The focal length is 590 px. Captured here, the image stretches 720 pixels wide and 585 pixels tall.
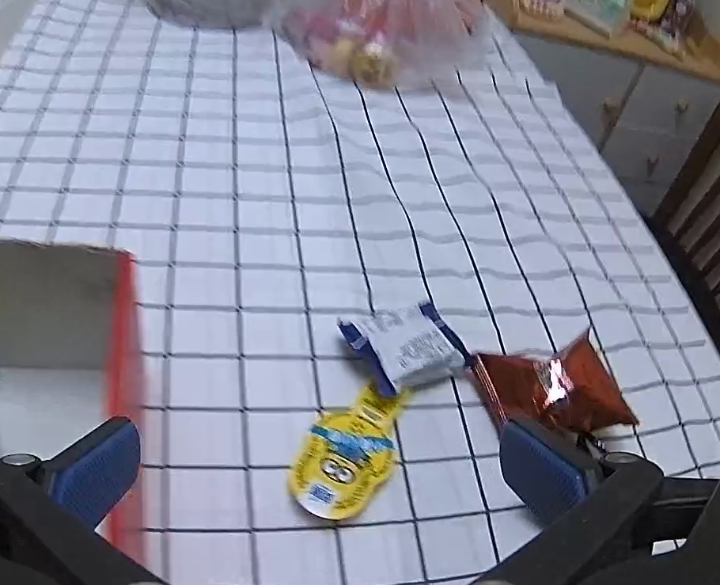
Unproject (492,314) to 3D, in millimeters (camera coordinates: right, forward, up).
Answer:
(100, 440, -17)

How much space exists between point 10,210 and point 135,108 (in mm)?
169

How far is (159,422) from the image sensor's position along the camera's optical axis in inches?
12.79

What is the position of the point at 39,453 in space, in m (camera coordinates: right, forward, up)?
(-0.178, 0.289, -0.092)

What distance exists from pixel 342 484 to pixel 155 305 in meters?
0.171

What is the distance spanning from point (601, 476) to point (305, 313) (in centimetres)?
31.6

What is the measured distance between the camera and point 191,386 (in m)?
0.346

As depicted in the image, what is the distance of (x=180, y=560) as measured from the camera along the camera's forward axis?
0.277 metres

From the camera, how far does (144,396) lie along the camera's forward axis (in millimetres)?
331

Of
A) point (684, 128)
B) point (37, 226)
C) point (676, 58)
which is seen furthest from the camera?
point (684, 128)

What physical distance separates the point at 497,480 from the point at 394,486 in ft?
0.223

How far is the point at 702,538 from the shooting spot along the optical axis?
64mm

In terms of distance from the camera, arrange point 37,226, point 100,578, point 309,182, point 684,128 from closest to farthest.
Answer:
point 100,578 < point 37,226 < point 309,182 < point 684,128

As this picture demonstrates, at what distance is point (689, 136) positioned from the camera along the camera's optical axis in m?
1.056

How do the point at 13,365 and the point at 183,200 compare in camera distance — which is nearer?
the point at 13,365

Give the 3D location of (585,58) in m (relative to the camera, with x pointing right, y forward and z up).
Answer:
(0.378, 0.874, 0.381)

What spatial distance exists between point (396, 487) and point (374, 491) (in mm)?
13

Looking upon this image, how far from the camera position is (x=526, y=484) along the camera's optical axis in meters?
0.119

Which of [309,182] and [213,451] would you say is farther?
[309,182]

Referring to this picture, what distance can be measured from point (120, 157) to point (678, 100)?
39.31 inches

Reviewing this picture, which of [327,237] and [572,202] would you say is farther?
[572,202]

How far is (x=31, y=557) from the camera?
0.231 feet

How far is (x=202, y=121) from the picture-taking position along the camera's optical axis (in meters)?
0.517
